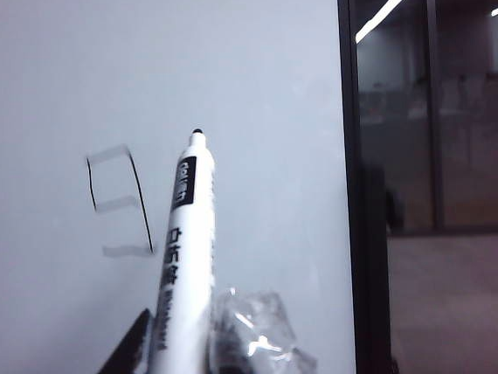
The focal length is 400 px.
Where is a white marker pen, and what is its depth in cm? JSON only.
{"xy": [182, 323], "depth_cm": 8.8}
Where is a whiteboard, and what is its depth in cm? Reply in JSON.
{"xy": [75, 57], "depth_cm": 45.6}
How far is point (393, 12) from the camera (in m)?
2.676
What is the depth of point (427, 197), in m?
2.904
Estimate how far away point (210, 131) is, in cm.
44.1
